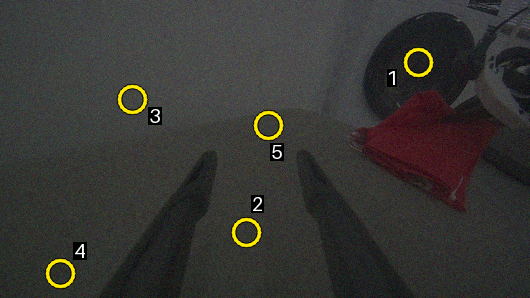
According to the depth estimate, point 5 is 41.6 cm from the camera.
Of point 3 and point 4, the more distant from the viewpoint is point 3.
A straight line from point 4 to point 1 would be 115.4 cm long.
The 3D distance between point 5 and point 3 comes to 32.0 cm.
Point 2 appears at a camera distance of 17.8 cm.
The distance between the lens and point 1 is 84.0 cm.
